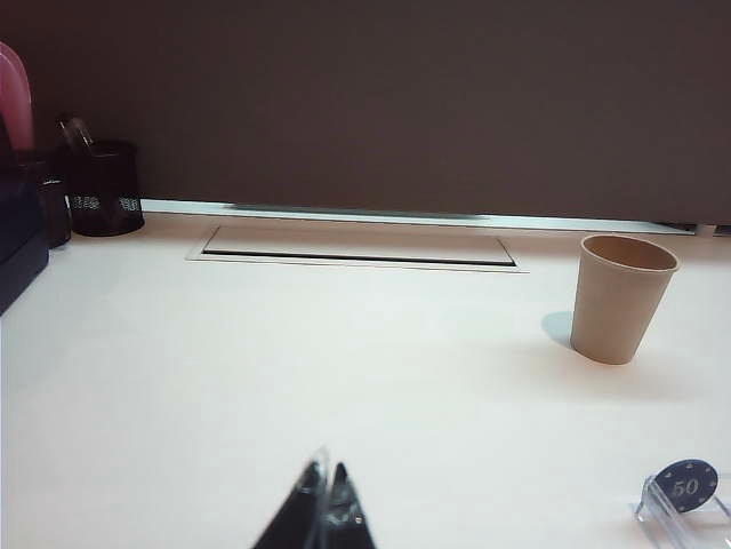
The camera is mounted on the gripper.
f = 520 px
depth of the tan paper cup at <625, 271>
39.5 centimetres
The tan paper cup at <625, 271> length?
10.9 centimetres
